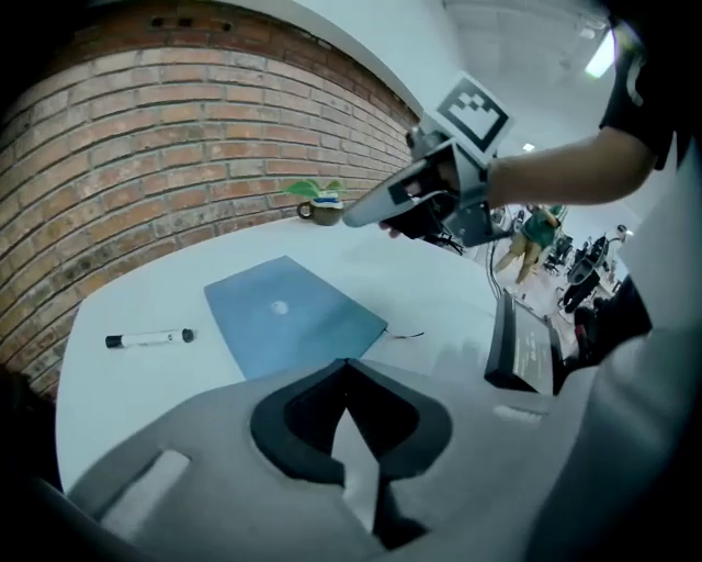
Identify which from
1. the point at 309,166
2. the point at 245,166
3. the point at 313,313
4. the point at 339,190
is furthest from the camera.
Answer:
the point at 309,166

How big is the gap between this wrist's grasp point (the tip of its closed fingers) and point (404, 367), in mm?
79

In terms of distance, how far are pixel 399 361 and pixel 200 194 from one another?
0.60 metres

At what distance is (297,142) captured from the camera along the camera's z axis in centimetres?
49.2

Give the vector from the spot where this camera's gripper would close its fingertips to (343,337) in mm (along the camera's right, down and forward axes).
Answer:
(-11, 10, 62)

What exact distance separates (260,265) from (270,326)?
0.14 metres

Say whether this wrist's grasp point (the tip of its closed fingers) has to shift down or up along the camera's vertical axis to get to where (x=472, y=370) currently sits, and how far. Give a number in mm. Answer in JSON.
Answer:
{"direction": "down", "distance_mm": 55}

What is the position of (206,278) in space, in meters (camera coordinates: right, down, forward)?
(-0.230, 0.001, 0.226)

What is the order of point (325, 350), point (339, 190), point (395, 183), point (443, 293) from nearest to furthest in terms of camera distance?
point (395, 183) → point (325, 350) → point (443, 293) → point (339, 190)

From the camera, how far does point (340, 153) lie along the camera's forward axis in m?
0.66

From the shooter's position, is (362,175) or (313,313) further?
(362,175)

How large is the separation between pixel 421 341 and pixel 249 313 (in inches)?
8.23

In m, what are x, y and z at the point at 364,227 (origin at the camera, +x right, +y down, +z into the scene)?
(0.057, -0.155, 0.498)

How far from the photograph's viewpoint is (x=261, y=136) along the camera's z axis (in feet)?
1.29

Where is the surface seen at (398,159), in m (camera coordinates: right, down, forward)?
(0.389, -0.879, 1.050)

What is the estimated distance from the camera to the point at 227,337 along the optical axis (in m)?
0.15

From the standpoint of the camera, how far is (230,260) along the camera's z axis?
10.79 inches

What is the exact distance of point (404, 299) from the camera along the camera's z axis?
24.3cm

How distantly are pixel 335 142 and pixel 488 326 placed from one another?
829 millimetres

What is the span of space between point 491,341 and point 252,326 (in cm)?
31.3

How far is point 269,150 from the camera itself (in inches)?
17.27

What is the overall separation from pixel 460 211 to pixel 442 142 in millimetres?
67

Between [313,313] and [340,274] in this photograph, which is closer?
[313,313]

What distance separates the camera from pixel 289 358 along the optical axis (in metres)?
0.14

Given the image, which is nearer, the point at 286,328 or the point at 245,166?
the point at 286,328

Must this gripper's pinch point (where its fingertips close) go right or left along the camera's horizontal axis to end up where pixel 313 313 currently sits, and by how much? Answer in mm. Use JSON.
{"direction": "left", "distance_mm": 47}

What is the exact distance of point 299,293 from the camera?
21.8 centimetres
